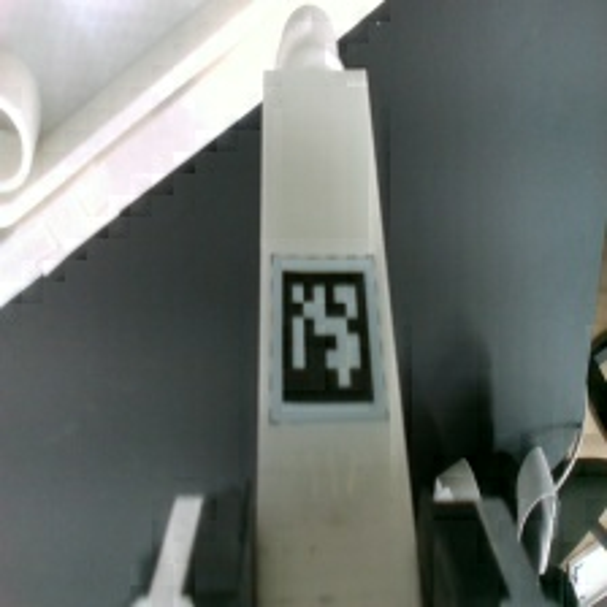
- the spot at x=77, y=323 z distance from camera: 0.309 metres
- the spot at x=79, y=144 camera range: 0.226 metres
- how much farther the spot at x=215, y=296 is than the spot at x=172, y=47: 0.096 metres
